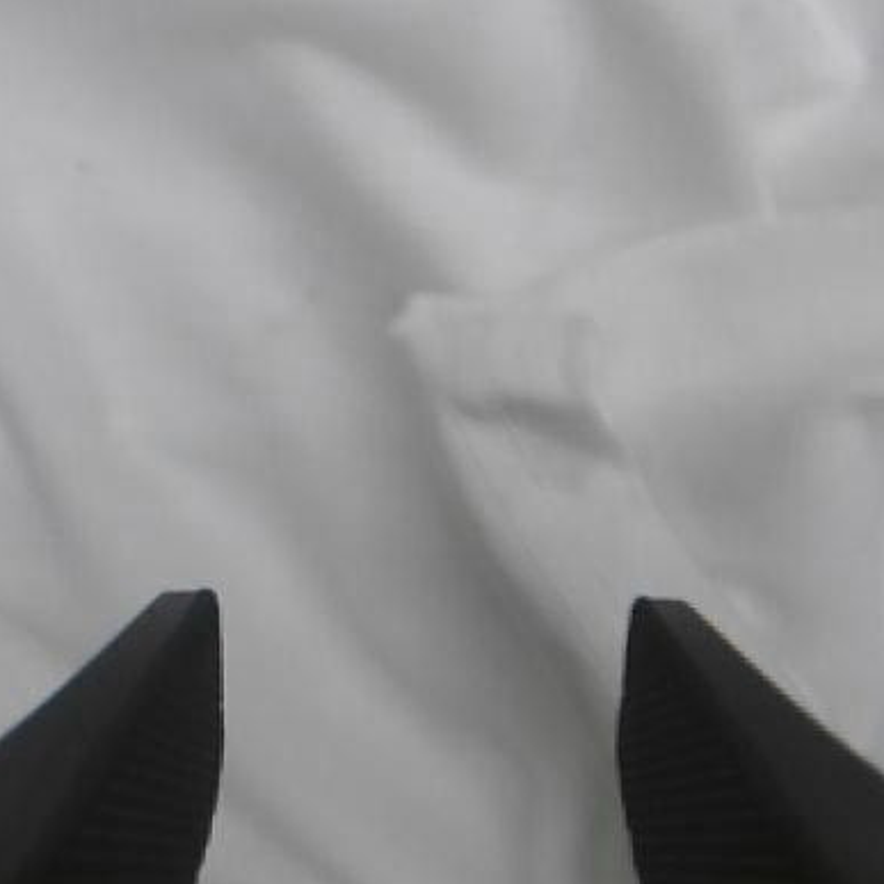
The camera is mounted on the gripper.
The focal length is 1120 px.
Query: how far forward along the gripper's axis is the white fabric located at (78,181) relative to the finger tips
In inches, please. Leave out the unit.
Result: 3.7
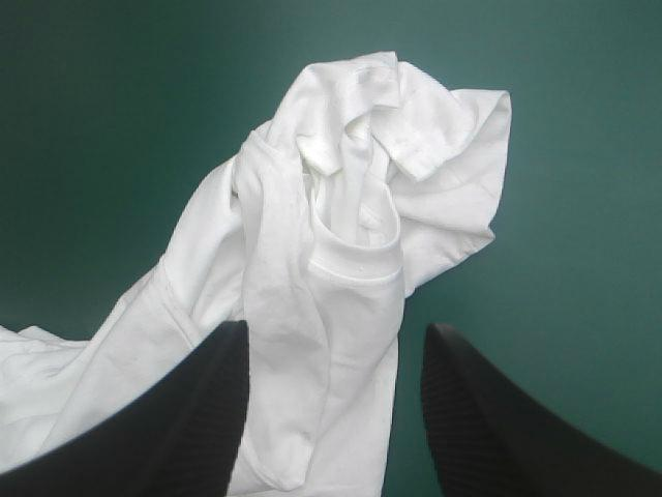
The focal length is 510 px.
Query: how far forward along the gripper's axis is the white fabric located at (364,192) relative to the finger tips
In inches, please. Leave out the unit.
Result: 7.2
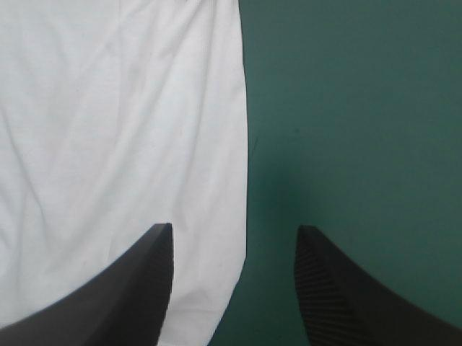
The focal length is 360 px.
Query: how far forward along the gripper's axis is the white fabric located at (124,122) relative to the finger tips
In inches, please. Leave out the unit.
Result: 8.3
